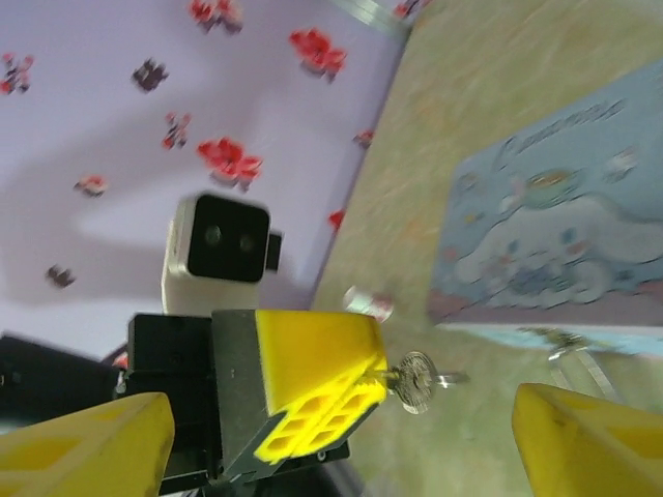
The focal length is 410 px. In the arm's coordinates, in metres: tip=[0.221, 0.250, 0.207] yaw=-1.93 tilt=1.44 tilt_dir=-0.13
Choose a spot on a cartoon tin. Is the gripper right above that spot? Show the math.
Cartoon tin: at (560, 233)
Spot straight below the gripper: right of the picture
Offset right in the picture ≈ 0.024 m, after correcting for the viewing angle (in raw pixels, the point is left of the landing spot)
Offset up in the picture ≈ 0.114 m
Picture right, in the arm's axes = (cos(yaw), sin(yaw)) = (cos(-1.93), sin(-1.93)) = (-0.352, -0.936)
Picture up, in the arm's axes = (-sin(yaw), cos(yaw)) = (0.936, -0.352)
Move = offset right × picture right + offset up × picture up = 0.024 × (-0.352, -0.936) + 0.114 × (0.936, -0.352) = (0.098, -0.063) m
Target = tip + move = (0.221, 0.250) + (0.098, -0.063) = (0.319, 0.187) m
Distance to move = √(0.098² + (-0.063)²) = 0.117 m
Lined up (within 0.02 m)? 0.117 ≥ 0.02, so no
